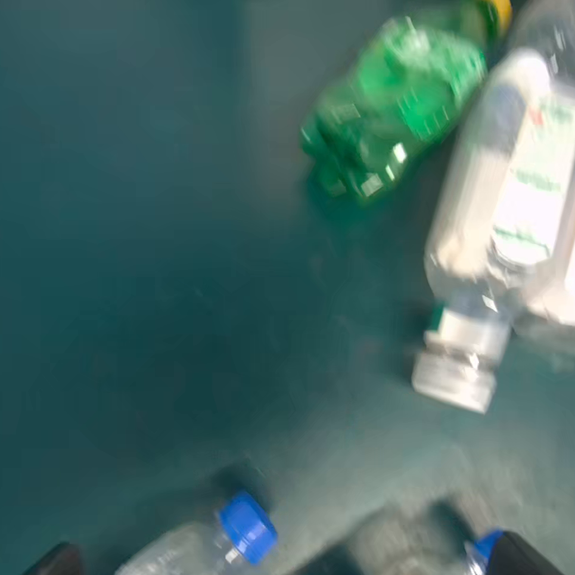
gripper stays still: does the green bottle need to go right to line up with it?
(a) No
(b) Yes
(a)

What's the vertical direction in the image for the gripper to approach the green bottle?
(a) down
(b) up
(b)

